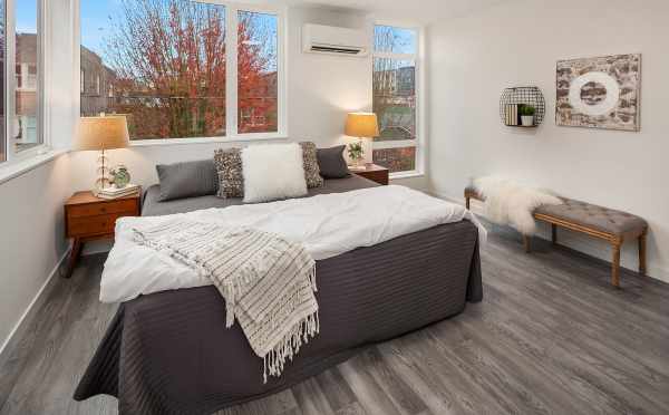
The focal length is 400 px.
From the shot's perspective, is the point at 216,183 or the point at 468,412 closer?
the point at 468,412

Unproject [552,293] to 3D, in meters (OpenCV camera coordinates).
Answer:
(1.54, 0.61, 2.81)

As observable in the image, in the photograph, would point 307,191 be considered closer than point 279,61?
Yes

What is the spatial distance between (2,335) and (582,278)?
3.77m

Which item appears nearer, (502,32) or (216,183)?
(216,183)

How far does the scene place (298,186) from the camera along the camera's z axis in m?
3.17

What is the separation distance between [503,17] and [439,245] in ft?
10.3

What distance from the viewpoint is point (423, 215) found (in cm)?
229

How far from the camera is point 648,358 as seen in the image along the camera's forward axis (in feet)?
6.78

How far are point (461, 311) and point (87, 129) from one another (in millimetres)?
3051

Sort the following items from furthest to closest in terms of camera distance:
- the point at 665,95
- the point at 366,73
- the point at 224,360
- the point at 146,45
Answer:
1. the point at 366,73
2. the point at 146,45
3. the point at 665,95
4. the point at 224,360

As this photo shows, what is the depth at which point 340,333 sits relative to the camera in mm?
1986

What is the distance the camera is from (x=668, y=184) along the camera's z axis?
295cm

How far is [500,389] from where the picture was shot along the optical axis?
183cm

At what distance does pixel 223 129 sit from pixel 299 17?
1.47 m

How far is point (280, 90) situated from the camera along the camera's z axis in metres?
4.39

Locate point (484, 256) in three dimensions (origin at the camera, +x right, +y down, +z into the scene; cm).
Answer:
(132, 43, 350)

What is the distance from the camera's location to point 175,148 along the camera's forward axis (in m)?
3.85

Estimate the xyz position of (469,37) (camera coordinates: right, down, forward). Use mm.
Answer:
(1583, -1987, 4637)

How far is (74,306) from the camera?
8.54 ft

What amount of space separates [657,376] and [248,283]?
201 cm

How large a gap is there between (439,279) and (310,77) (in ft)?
9.69

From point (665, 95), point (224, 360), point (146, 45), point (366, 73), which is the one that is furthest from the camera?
point (366, 73)
